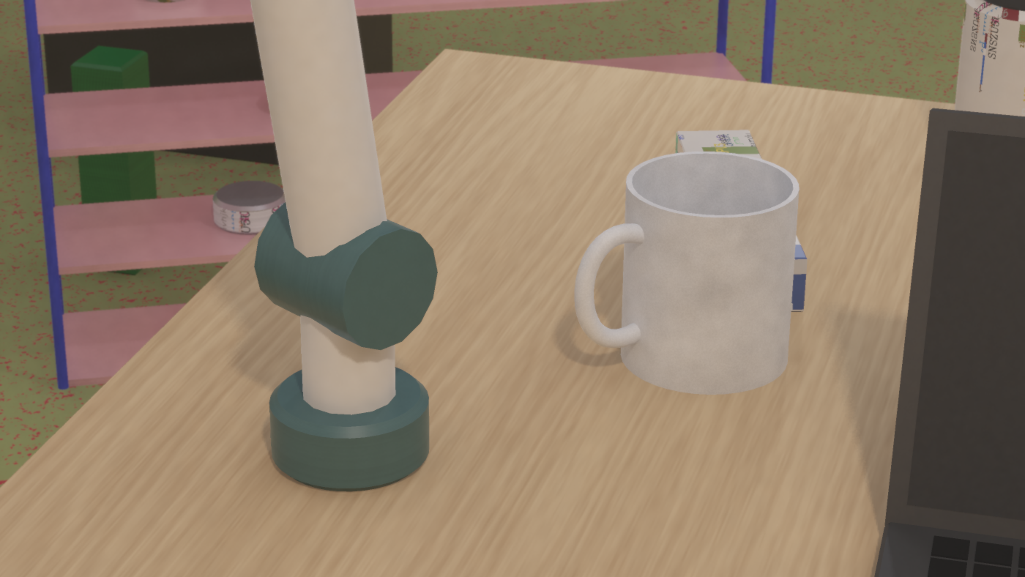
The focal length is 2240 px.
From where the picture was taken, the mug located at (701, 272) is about 1.1 m away.
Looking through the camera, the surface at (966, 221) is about 1.0 m away.
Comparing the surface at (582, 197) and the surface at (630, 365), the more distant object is the surface at (582, 197).
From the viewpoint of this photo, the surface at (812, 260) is 1.3 m away.
